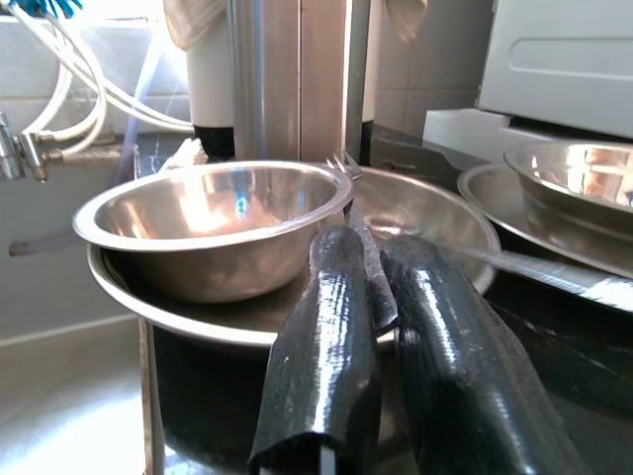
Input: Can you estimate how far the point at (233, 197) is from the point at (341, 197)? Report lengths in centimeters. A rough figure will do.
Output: approximately 7 centimeters
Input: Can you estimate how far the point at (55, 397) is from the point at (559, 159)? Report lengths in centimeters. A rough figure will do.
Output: approximately 52 centimeters
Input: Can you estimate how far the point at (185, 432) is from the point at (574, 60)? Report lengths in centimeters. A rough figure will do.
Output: approximately 46 centimeters
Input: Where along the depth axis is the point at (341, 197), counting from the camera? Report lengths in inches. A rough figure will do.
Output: approximately 7 inches
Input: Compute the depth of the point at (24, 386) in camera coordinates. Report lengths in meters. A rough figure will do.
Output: approximately 0.43 meters
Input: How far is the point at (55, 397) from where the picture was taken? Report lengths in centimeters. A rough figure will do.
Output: approximately 42 centimeters
